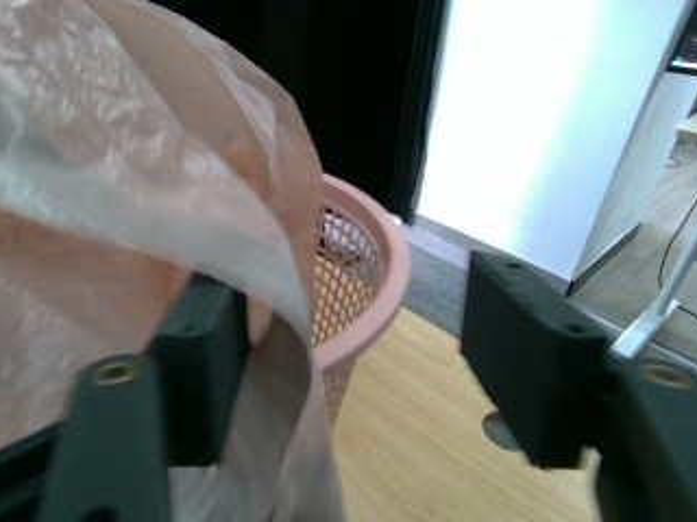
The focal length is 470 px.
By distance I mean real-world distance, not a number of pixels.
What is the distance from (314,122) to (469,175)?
65.4cm

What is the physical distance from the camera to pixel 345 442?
0.458m

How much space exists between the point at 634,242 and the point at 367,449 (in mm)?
2223

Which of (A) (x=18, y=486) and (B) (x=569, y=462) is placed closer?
(A) (x=18, y=486)

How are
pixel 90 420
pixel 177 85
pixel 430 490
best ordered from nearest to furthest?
pixel 90 420 → pixel 177 85 → pixel 430 490

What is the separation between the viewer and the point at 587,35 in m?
1.461

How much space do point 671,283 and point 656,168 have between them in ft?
1.929

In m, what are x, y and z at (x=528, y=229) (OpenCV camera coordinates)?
(0.670, -0.119, 1.828)

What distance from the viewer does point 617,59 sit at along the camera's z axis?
1449 mm

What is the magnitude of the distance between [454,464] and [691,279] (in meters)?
2.017

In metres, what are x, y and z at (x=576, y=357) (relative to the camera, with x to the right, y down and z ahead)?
(0.034, 0.015, 0.073)

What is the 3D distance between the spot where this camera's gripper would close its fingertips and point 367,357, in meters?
0.464

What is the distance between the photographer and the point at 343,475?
1.398 ft

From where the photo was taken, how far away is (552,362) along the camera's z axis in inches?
2.92

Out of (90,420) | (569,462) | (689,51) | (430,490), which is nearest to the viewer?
(90,420)

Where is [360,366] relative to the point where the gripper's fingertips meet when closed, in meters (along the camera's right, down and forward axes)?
(0.012, 0.113, 0.435)

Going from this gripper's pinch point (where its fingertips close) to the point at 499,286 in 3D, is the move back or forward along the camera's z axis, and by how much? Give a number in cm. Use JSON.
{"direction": "back", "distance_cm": 2.3}

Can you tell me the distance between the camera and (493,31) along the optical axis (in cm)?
159.2

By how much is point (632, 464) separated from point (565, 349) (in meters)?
0.017

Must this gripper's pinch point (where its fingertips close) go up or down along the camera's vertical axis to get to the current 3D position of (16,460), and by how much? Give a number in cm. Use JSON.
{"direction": "down", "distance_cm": 1.7}

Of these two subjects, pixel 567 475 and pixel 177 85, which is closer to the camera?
pixel 177 85

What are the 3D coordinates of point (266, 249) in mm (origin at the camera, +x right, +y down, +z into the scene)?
(-17, -2, 97)

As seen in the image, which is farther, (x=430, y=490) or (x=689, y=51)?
(x=689, y=51)

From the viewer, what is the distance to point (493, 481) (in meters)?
0.442

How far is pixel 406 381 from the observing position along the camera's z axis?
0.537 m

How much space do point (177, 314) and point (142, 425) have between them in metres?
0.023

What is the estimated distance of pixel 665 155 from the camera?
199.2cm
